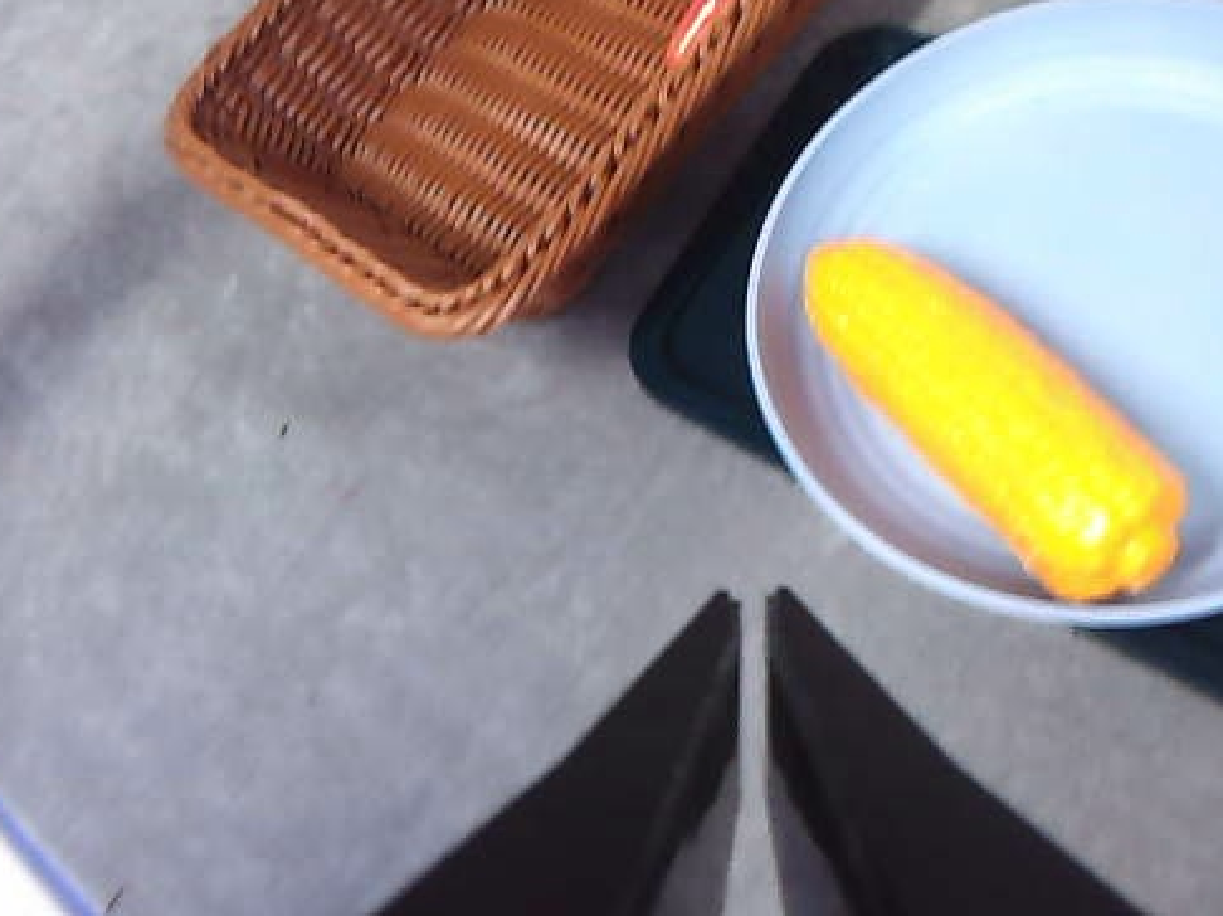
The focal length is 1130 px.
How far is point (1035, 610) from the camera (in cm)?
28.4
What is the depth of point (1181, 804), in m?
0.281
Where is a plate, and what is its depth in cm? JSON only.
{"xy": [1216, 205], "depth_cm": 34.4}
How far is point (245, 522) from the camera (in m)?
0.404
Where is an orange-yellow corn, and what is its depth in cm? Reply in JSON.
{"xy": [1043, 456], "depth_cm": 28.1}
